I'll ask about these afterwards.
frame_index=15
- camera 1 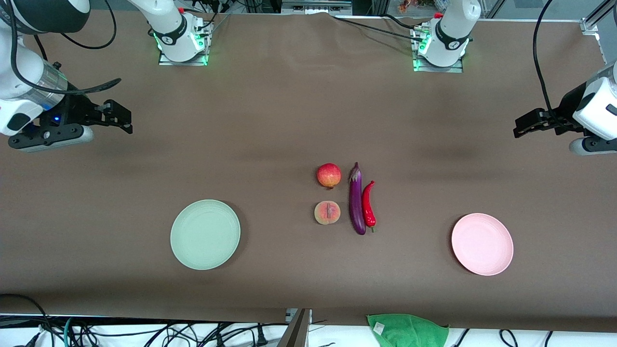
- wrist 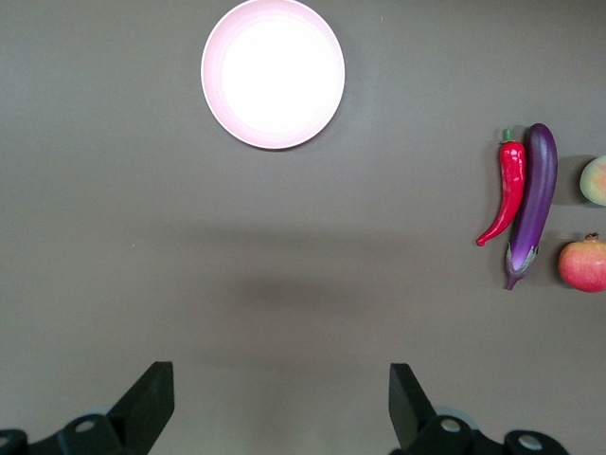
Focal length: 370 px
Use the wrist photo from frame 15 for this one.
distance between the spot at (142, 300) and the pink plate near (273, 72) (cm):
40.9
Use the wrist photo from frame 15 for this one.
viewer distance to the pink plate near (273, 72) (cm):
51.5
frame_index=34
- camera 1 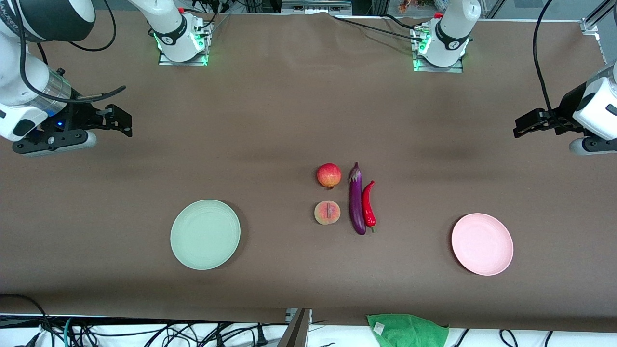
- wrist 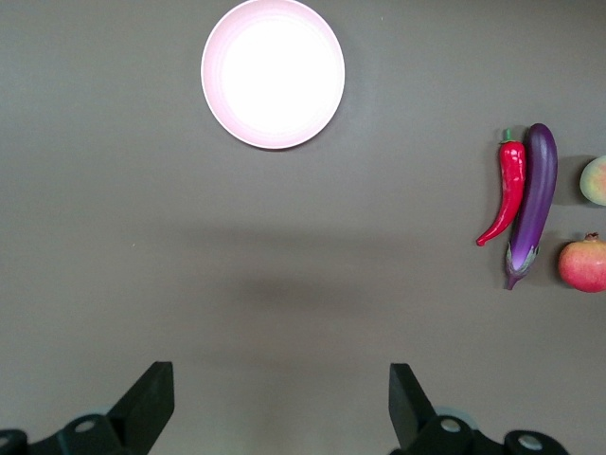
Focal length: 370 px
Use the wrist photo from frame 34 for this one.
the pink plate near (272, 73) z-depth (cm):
51.5
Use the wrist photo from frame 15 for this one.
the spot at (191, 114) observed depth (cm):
53.6
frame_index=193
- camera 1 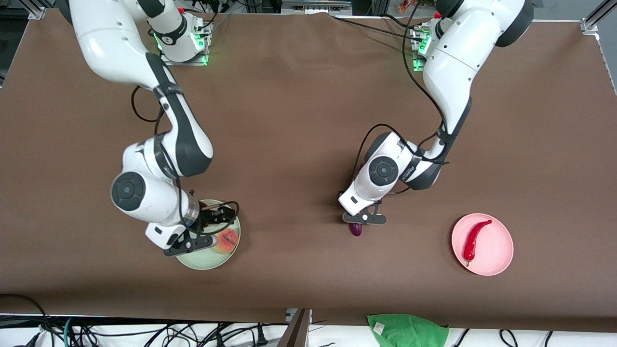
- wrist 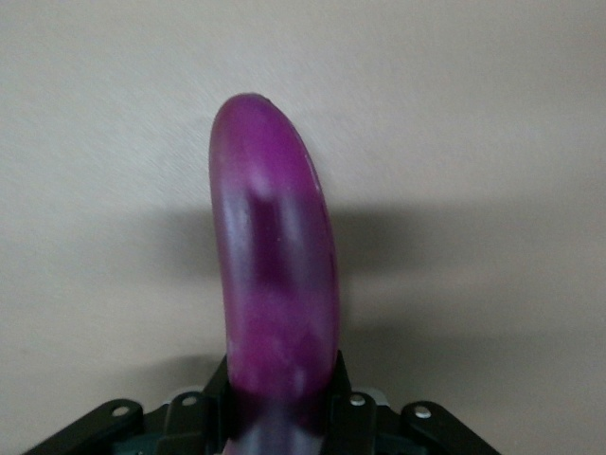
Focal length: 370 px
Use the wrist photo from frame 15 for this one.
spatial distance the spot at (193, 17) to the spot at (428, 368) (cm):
65.0
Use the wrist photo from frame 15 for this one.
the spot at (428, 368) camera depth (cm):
61.3
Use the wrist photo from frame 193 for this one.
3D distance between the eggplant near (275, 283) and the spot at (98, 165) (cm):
9.3
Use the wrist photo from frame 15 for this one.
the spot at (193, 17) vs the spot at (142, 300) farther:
spot at (142, 300)
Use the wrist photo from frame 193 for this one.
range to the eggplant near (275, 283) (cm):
10.5
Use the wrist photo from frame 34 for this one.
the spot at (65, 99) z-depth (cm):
53.2
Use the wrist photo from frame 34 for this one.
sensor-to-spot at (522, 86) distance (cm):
52.5
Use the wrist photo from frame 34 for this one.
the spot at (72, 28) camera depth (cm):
51.4
